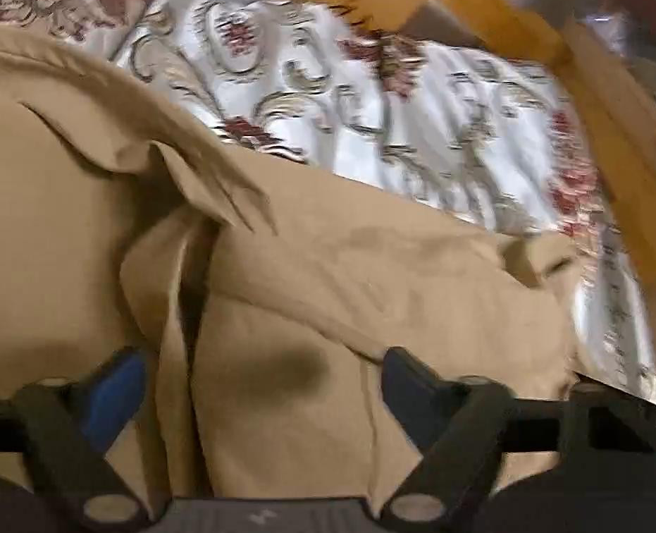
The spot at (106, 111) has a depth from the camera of 0.180 m.
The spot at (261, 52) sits 0.353 m from the camera.
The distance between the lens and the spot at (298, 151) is 0.317 m.
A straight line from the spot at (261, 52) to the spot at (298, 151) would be 0.094 m long.
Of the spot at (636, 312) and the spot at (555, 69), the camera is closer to the spot at (636, 312).
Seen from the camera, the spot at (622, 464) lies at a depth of 0.068 m.
